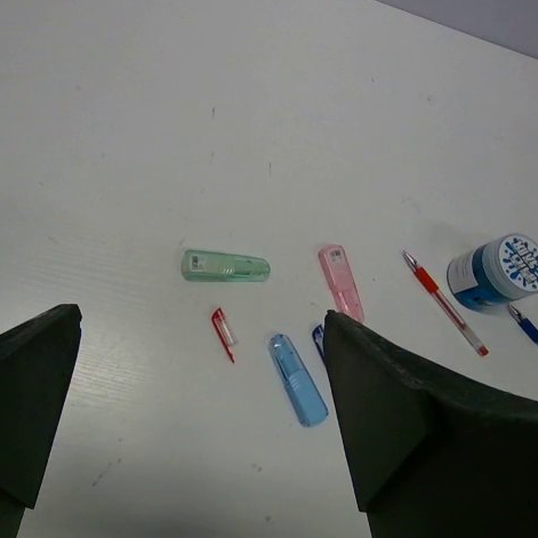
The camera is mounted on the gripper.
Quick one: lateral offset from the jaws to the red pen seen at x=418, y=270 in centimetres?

About 22.0 centimeters right, I think.

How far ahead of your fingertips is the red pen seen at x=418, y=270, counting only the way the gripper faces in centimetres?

Roughly 22.2 centimeters ahead of the tips.

